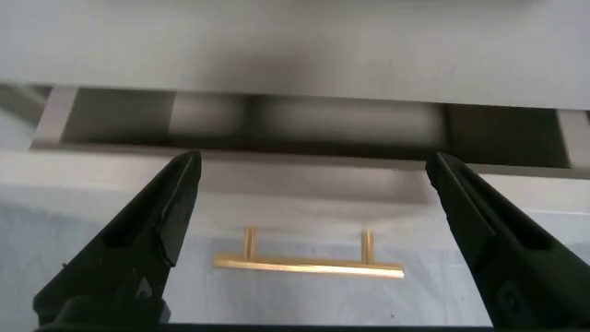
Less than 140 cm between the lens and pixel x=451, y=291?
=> Yes
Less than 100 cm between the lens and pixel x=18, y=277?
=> Yes
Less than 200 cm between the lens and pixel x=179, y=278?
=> Yes
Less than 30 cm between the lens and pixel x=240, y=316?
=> No
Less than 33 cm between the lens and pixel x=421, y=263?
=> No
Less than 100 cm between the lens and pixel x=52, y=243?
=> Yes
